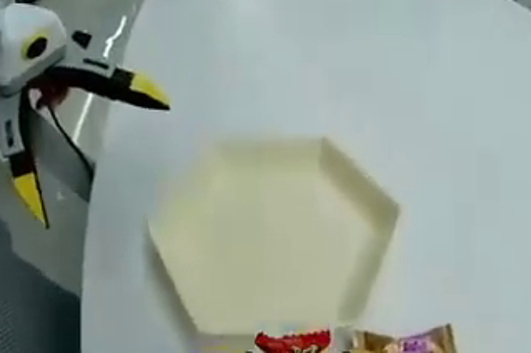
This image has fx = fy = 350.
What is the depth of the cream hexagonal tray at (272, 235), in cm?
31.2
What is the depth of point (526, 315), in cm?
27.1
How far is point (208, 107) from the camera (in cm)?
44.9
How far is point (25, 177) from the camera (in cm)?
22.2
